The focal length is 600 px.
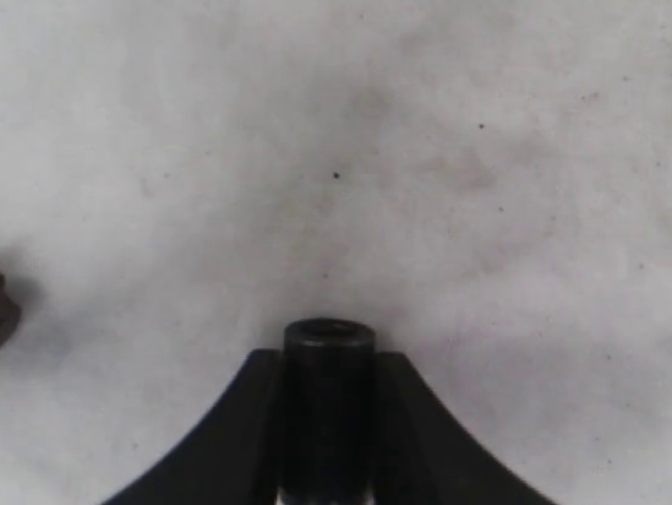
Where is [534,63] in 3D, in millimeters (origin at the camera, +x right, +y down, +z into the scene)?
(39, -38, 121)

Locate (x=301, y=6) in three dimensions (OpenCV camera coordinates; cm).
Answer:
(-0.7, -4.7, 11.4)

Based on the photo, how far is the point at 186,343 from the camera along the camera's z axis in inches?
4.73

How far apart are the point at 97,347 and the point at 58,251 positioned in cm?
2.0

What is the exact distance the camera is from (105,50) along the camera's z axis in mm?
110

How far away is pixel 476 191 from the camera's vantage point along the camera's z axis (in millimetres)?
123

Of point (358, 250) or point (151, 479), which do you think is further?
point (358, 250)

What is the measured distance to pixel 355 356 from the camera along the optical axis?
10.9cm

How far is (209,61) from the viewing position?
0.370 ft

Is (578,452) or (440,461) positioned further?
(578,452)

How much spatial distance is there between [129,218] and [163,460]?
0.053m

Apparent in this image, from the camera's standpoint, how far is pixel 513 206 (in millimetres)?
125

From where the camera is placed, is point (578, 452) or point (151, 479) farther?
point (578, 452)

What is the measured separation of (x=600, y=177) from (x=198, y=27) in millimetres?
85

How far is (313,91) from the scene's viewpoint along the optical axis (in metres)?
0.116

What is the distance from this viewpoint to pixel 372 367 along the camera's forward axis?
4.40 inches

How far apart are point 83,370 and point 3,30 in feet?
0.213

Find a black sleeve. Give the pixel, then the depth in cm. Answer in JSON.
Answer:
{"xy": [328, 439], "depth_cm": 10.9}
